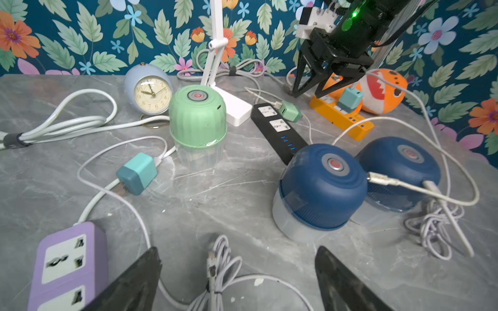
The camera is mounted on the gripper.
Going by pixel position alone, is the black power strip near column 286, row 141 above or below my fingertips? above
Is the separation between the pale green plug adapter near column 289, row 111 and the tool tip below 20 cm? no
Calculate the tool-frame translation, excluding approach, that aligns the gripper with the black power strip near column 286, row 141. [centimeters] 8.7 cm to the right, 3.9 cm down
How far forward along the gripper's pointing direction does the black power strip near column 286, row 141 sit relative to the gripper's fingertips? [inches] 9.7 in
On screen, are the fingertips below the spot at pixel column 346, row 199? yes
